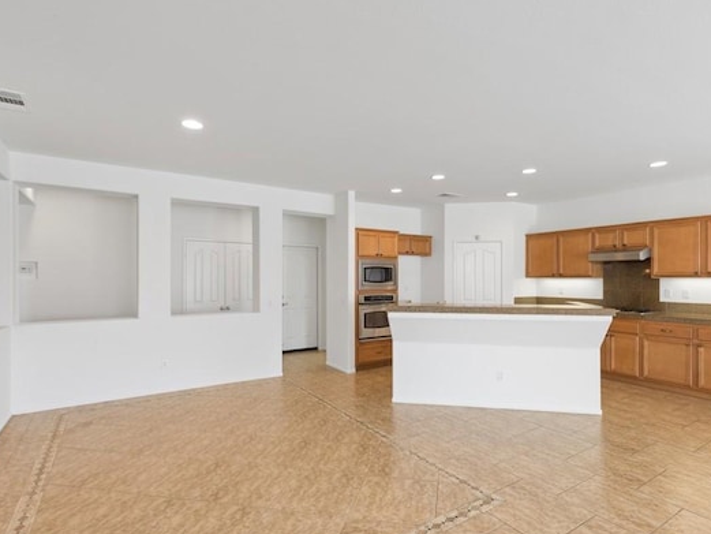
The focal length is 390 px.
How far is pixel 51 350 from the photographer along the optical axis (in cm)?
441

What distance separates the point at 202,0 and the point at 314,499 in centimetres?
281

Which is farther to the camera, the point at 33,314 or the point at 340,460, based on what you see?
the point at 33,314

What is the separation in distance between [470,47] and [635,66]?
104 centimetres

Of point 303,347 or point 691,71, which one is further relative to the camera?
point 303,347

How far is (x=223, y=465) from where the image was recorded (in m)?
3.04

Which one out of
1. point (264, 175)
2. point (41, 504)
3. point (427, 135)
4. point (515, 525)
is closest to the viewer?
point (515, 525)

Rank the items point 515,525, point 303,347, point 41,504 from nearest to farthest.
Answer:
point 515,525 → point 41,504 → point 303,347

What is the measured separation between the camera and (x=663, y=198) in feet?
16.9

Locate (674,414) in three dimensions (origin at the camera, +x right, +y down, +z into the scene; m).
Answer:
(3.31, 1.53, 3.84)

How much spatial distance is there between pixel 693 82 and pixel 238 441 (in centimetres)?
431

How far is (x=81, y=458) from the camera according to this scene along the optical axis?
127 inches

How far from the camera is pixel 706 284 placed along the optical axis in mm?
4772

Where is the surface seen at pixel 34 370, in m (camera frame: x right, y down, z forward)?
(-3.33, 1.09, 4.33)

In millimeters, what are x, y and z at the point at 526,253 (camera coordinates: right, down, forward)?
(2958, -231, 6632)

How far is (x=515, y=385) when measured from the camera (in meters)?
4.10

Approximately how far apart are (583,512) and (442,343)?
2.19m

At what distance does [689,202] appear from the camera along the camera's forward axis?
16.1 ft

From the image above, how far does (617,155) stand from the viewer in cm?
396

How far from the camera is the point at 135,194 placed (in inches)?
190

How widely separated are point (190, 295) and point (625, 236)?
6533 mm

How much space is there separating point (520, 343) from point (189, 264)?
16.5ft
